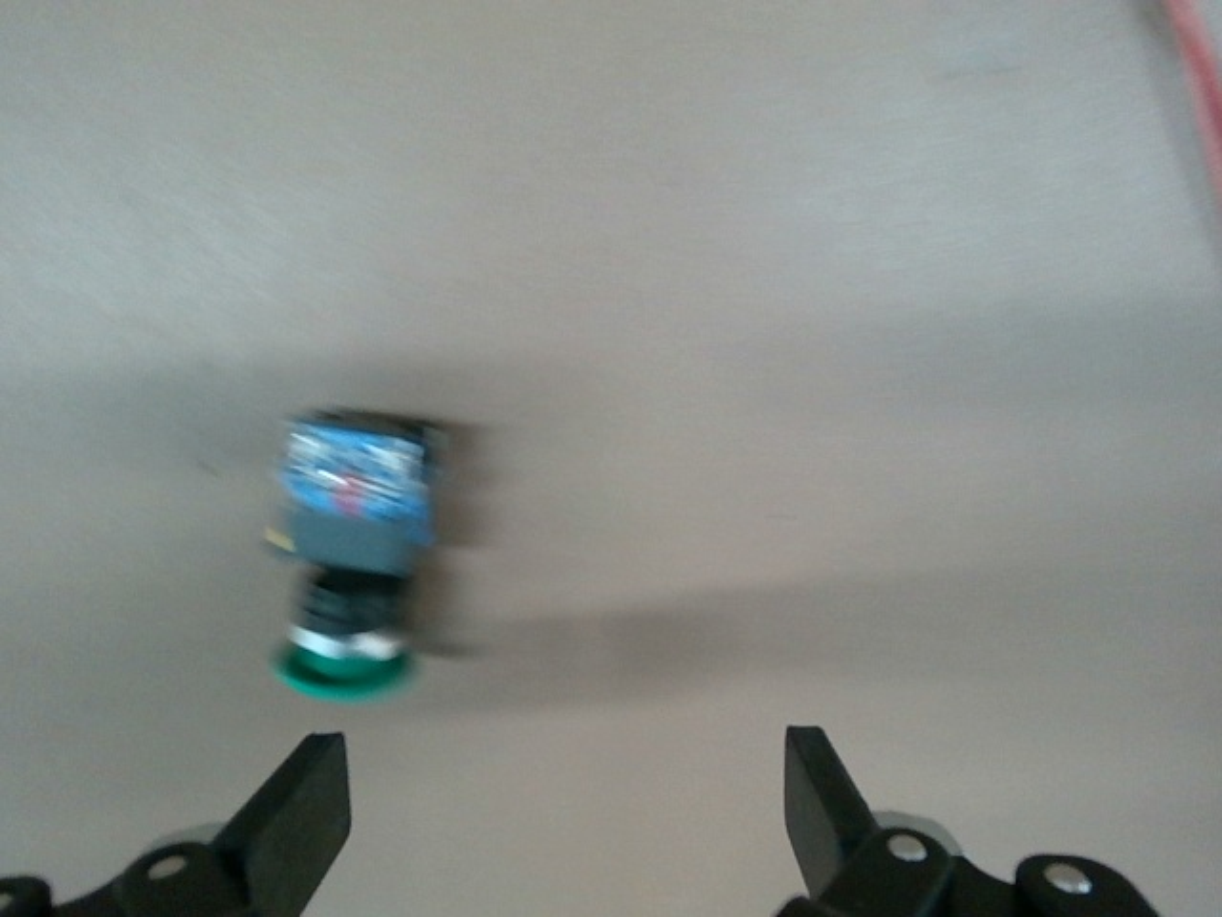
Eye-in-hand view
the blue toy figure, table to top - 2.8cm
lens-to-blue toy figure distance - 19.6cm
